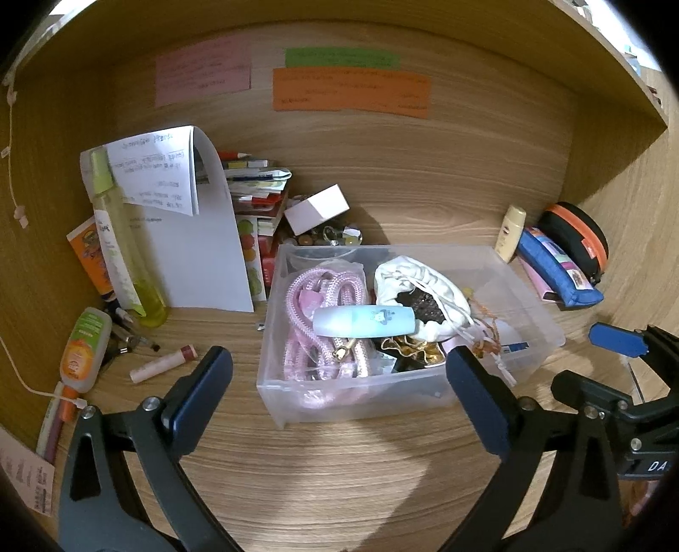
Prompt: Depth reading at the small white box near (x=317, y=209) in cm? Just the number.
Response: 29.8

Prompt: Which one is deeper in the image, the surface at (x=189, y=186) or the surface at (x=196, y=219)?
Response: surface at (x=196, y=219)

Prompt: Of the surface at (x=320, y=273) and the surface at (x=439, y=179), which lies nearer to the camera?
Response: surface at (x=320, y=273)

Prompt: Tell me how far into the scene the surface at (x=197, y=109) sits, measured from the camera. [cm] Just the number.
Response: 26.5

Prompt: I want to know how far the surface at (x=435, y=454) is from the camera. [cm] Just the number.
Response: 16.7

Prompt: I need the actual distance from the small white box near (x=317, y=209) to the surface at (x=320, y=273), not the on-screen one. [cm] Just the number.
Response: 10.9

